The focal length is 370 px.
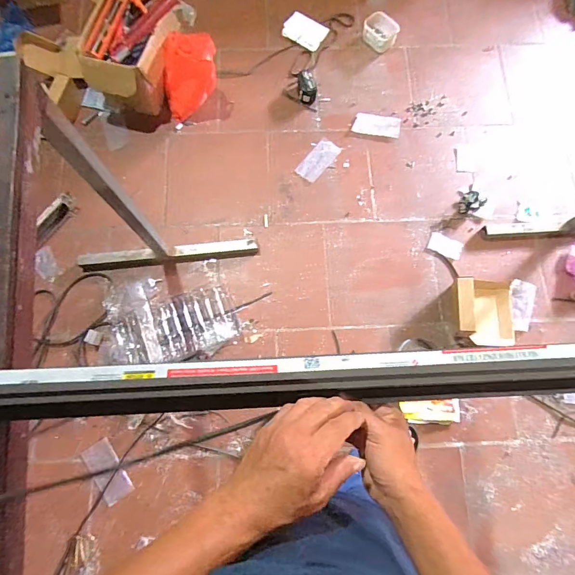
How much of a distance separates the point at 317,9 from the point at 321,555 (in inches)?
76.72

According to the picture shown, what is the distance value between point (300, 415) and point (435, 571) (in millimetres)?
189

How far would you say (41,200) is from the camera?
1.407 m

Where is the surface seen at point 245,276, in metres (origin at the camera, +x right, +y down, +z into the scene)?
(-0.152, -0.040, 1.354)

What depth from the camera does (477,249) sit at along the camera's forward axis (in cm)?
138.9

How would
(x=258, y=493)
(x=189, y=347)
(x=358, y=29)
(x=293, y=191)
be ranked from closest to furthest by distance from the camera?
(x=258, y=493)
(x=189, y=347)
(x=293, y=191)
(x=358, y=29)

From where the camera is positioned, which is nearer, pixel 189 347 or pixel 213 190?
pixel 189 347

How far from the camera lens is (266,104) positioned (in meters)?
1.523

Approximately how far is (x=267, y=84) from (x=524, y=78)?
3.656 feet

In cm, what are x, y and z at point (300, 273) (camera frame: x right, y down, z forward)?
(4.9, -5.2, 135.8)

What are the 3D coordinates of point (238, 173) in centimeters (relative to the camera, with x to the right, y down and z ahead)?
(-19.4, -45.5, 147.5)

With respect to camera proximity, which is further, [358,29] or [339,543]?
[358,29]

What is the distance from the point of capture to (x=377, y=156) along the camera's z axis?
1472 millimetres

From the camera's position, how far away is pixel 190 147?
4.879 feet

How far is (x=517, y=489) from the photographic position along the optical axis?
1213mm

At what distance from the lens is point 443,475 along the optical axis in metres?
1.207

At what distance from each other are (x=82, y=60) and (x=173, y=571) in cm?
154.0

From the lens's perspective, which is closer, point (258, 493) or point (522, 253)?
point (258, 493)

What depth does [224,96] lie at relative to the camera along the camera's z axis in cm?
152.0

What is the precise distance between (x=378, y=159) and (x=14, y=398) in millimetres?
1399

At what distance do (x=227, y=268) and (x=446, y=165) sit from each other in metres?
0.952

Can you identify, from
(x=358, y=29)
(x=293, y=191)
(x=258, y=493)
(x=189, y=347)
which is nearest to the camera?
(x=258, y=493)

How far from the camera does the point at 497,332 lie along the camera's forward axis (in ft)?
4.282
